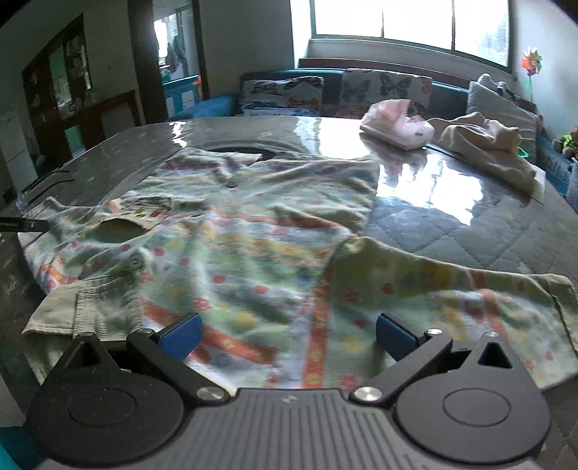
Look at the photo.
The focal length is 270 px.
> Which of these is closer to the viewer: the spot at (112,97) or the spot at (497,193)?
Of the spot at (112,97) and the spot at (497,193), the one in front from the camera's view is the spot at (497,193).
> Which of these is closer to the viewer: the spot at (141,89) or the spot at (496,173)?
Of the spot at (141,89) and the spot at (496,173), the one in front from the camera's view is the spot at (496,173).
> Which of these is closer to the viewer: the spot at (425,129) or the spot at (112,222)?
Of the spot at (425,129) and the spot at (112,222), the one in front from the camera's view is the spot at (112,222).
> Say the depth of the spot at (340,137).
The estimated depth of the spot at (340,137) from the camera is 18.1 inches.
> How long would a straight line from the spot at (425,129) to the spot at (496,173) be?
distance from the spot at (425,129) to the spot at (496,173) is roughly 5.8 inches
